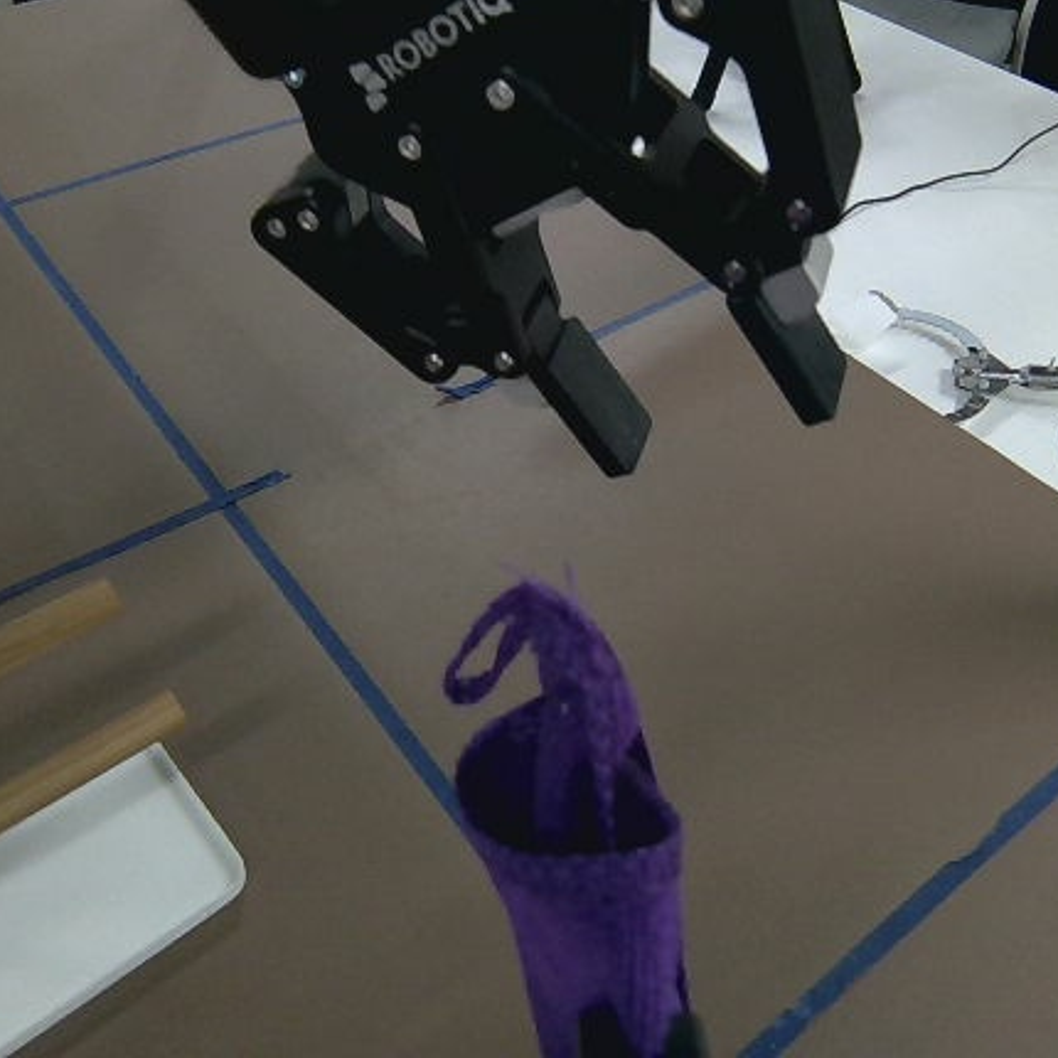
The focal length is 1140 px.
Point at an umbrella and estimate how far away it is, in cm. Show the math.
Location: (569, 818)
Edge pixels: (485, 861), (664, 798)
Size in pixels = sqrt((664 - 485)^2 + (861 - 798)^2) = 190 px
True size: about 3.0 cm
Depth = focal length * true size / size in pixels = 1140 * 3.0 / 190 = 18.0 cm
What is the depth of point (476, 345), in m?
0.294
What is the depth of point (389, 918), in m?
0.475
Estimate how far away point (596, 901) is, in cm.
17.5
